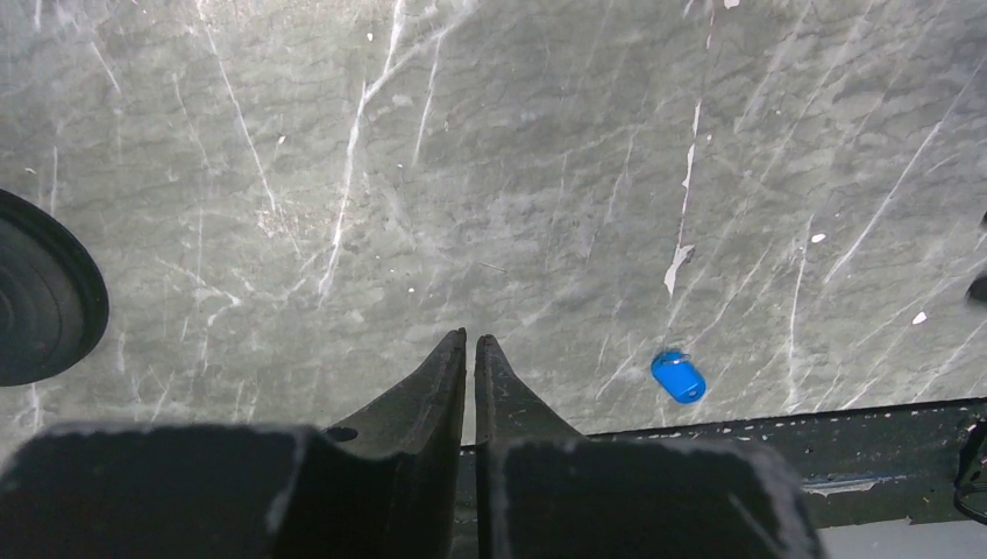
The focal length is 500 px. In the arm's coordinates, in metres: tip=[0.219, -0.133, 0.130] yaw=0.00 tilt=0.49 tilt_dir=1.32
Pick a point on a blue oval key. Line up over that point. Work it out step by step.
Blue oval key: pixel (676, 375)
Where the gripper would land: (450, 220)
Error right in the image ≈ 0.140 m
Error up in the image ≈ -0.104 m
Image right, in the arm's axes = (cos(yaw), sin(yaw)) = (cos(0.00), sin(0.00)) = (1.000, 0.000)
Image up, in the arm's axes = (-sin(yaw), cos(yaw)) = (0.000, 1.000)
Move = error right * image right + error up * image up = 0.140 * (1.000, 0.000) + (-0.104) * (0.000, 1.000) = (0.140, -0.104) m
Goal = tip + move = (0.219, -0.133) + (0.140, -0.104) = (0.359, -0.237) m
Distance to move = sqrt(0.140^2 + (-0.104)^2) = 0.174 m
Lined up before the move (within 0.02 m)? 0.174 >= 0.02, so no
